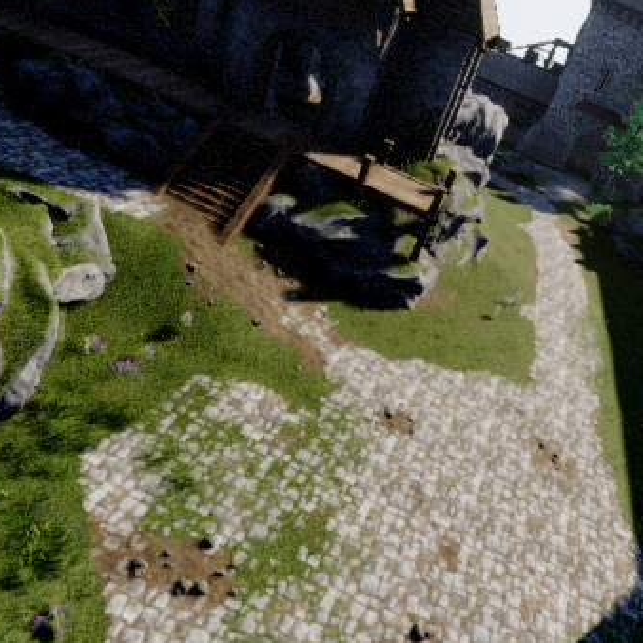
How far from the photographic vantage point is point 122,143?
919 inches

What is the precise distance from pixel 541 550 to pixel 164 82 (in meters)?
22.3

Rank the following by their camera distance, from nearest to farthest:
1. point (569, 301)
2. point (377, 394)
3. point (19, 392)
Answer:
point (19, 392), point (377, 394), point (569, 301)

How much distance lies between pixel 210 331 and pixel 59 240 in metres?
4.83

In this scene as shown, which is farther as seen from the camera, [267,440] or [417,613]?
[267,440]

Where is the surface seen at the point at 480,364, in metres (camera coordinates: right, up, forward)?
(6.16, -1.63, 22.72)

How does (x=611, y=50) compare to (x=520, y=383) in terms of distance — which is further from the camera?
(x=611, y=50)

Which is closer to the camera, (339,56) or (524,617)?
(524,617)

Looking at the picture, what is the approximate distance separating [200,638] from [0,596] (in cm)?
357

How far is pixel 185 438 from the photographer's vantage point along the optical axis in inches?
632

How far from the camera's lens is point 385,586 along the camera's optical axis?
1393 centimetres

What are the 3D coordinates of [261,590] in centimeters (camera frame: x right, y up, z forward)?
(-118, -568, 1318)

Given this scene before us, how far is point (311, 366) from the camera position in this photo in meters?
19.8

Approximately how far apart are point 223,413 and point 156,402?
1.84 m

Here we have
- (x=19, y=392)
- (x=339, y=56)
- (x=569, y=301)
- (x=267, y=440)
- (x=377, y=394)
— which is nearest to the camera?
(x=19, y=392)

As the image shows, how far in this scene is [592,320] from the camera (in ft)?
95.9

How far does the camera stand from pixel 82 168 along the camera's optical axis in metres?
22.1

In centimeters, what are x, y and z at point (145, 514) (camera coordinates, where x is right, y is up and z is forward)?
(-375, -423, 1401)

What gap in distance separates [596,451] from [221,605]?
1387cm

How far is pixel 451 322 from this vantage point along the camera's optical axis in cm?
2463

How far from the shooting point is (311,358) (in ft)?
66.1

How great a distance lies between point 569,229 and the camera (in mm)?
40809

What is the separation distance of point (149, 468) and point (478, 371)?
12368 mm
